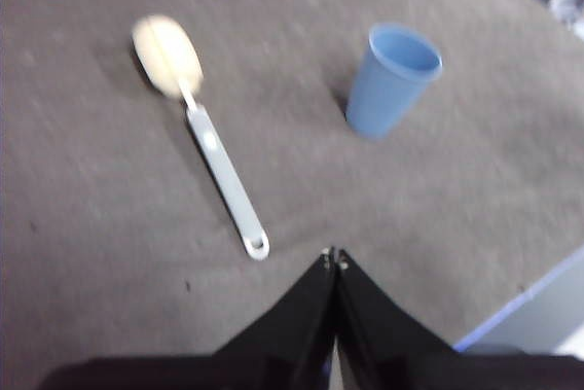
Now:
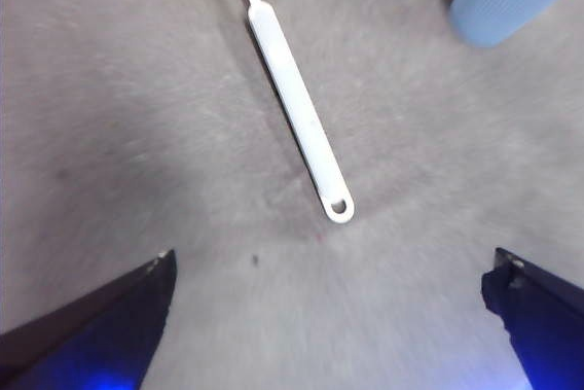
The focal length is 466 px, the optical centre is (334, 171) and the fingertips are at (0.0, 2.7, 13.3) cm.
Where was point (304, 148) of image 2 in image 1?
[230, 206]
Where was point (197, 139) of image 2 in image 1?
[143, 201]
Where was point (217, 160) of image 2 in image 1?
[158, 215]
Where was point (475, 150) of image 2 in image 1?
[367, 206]
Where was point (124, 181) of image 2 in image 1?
[83, 231]
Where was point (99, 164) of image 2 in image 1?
[64, 220]
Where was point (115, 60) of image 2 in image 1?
[82, 148]
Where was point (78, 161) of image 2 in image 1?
[48, 217]
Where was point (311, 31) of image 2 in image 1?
[237, 128]
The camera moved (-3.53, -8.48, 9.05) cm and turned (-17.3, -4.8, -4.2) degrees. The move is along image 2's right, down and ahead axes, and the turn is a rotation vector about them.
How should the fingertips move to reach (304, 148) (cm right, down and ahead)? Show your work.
Match in image 1: (230, 206)
Lens distortion: small
Corrected for the turn = (230, 206) rotated by (17.3, 4.8, 4.2) degrees = (271, 57)
Disparity in y = 57 − 148 = -91 px
Pixels from centre = 57 − 171 = -114 px
Depth = (focal length × move down − pixels from centre × move ahead) ÷ disparity = (466 × (-8.48) − (-114) × 9.05) ÷ (-91) = (-3951.68 − (-1031.7)) ÷ (-91) = -2919.98 ÷ (-91) = 32.1 cm
Right of the camera = (x − centre x) × depth ÷ focal length = (304 − 334) × 32.1 ÷ 466 = -2.1 cm
Down from the camera = (y − centre y) × depth ÷ focal length = (148 − 171) × 32.1 ÷ 466 = -1.6 cm
From the fingertips = (right, down, depth) − fingertips = (-2.1, -1.6, 32.1) − (0.0, 2.7, 13.3) = (-2.1, -4.3, 18.8) cm
Between the fingers? no
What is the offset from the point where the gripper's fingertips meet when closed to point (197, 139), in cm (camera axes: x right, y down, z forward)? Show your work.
Match in image 1: (143, 201)
Lens distortion: small
Corrected for the turn = (143, 201) rotated by (17.3, 4.8, 4.2) degrees = (186, 47)
Disparity in y = 47 − 139 = -92 px
Pixels from centre = 47 − 171 = -124 px
Depth = (focal length × move down − pixels from centre × move ahead) ÷ disparity = (466 × (-8.48) − (-124) × 9.05) ÷ (-92) = (-3951.68 − (-1122.2)) ÷ (-92) = -2829.48 ÷ (-92) = 30.8 cm
Right of the camera = (x − centre x) × depth ÷ focal length = (197 − 334) × 30.8 ÷ 466 = -9.1 cm
Down from the camera = (y − centre y) × depth ÷ focal length = (139 − 171) × 30.8 ÷ 466 = -2.1 cm
From the fingertips = (right, down, depth) − fingertips = (-9.1, -2.1, 30.8) − (0.0, 2.7, 13.3) = (-9.1, -4.8, 17.5) cm
Between the fingers? no
